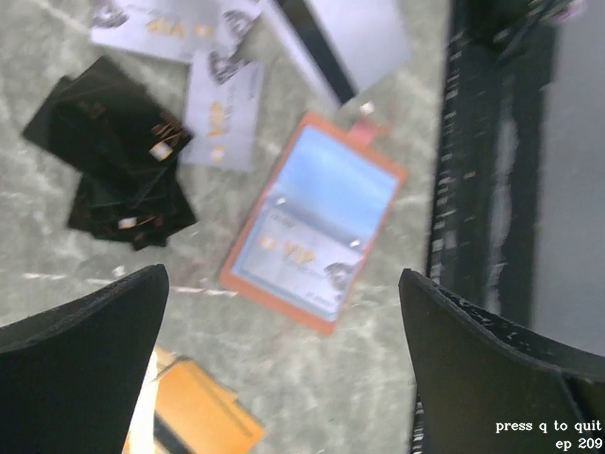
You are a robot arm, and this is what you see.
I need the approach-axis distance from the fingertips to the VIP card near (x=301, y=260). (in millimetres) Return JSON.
{"result_mm": 109}
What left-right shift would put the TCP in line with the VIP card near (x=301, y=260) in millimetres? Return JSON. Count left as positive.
{"left_mm": -7}
